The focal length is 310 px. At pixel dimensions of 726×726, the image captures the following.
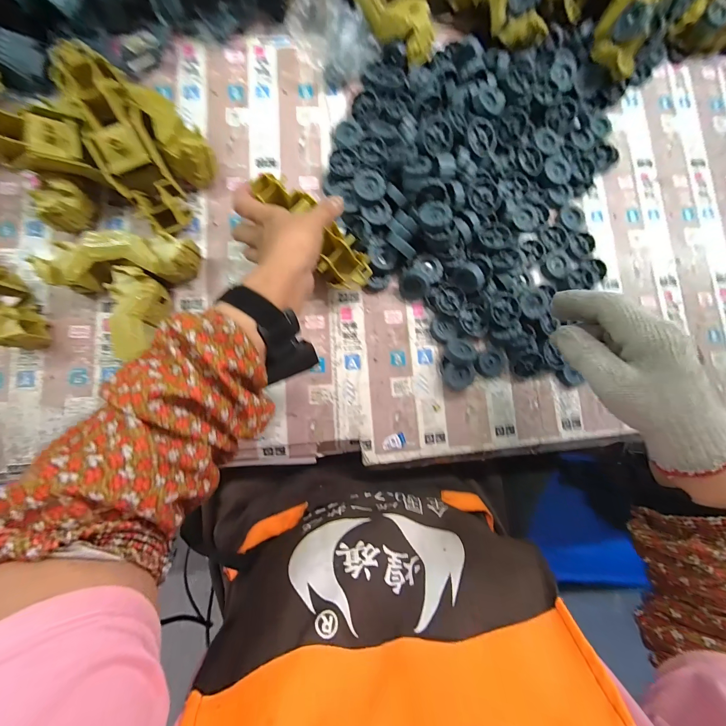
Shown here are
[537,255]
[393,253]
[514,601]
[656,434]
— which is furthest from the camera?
[537,255]

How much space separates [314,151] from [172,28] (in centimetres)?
25.0

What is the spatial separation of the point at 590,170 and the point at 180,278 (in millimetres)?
568

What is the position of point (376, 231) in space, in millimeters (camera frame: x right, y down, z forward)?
(17, -170, 400)

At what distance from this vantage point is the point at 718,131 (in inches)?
19.14

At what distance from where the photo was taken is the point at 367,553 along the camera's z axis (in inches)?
10.39

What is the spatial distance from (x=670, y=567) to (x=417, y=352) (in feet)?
1.025

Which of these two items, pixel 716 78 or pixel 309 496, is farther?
pixel 716 78

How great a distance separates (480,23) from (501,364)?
0.482 metres

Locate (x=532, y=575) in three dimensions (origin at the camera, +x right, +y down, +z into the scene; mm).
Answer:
(130, 163, 236)

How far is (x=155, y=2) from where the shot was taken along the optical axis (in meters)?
0.376

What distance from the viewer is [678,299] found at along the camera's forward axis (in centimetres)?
44.4

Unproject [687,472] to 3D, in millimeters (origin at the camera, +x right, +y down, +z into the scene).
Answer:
(262, 89, 249)

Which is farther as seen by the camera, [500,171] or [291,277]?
[500,171]

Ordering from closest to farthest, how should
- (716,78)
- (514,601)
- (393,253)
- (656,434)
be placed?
1. (514,601)
2. (656,434)
3. (393,253)
4. (716,78)

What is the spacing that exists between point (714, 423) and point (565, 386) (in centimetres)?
18.6

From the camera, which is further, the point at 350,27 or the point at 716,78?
the point at 716,78

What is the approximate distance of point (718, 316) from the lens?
0.444 meters

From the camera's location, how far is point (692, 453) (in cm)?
24.3

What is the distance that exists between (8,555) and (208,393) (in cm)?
12.6

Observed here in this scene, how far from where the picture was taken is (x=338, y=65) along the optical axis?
40.5cm

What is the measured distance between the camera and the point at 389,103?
412 millimetres

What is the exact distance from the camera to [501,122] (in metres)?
0.407
